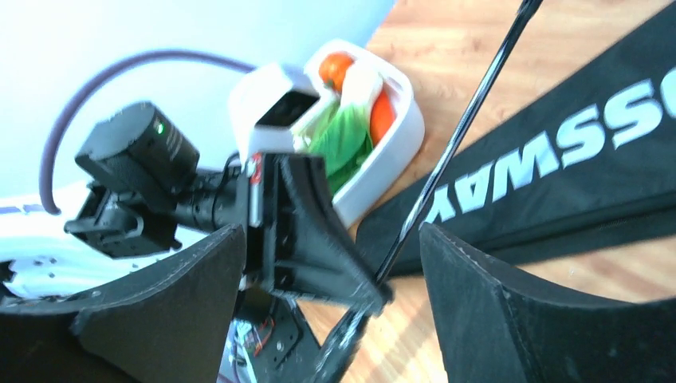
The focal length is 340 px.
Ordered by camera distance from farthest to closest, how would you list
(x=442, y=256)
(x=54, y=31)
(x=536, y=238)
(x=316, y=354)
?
(x=54, y=31) > (x=316, y=354) > (x=536, y=238) > (x=442, y=256)

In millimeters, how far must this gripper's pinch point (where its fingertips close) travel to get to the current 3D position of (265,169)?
91

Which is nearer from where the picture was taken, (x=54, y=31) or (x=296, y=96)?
(x=296, y=96)

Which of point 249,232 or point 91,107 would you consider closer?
point 249,232

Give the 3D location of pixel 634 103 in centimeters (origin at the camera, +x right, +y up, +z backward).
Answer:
(26.9, 7.7, -30.3)

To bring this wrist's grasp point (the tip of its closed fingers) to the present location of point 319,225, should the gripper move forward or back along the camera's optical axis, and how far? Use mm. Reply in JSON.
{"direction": "forward", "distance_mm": 81}

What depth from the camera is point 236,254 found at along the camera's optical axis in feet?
0.446

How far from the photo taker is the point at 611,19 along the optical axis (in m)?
0.363

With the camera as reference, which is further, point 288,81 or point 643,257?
point 643,257

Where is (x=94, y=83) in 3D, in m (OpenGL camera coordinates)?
(-0.418, 0.185, -0.590)

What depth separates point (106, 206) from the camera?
0.293 meters

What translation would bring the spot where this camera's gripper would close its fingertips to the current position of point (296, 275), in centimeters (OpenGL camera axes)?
(-2.1, -4.3, -9.3)

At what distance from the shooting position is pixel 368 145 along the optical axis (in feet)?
1.485

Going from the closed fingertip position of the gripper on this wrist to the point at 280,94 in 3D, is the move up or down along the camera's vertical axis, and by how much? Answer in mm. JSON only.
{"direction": "up", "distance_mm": 79}

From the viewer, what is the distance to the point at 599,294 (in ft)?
0.884

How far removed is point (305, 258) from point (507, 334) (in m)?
0.178

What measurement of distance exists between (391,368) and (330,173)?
0.230 metres

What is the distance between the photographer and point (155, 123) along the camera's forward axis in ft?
0.754

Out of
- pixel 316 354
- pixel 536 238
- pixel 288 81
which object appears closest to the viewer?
pixel 288 81

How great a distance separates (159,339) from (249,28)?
2.272ft

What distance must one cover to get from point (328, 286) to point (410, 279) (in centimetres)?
18.9

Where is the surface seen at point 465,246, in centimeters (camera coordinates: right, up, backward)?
(4.3, -1.9, -11.1)

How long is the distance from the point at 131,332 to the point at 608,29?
0.484 metres

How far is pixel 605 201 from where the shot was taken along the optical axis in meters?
0.287

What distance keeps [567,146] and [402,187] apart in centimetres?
19.9

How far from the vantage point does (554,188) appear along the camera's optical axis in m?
0.316

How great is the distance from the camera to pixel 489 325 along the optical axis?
8.2cm
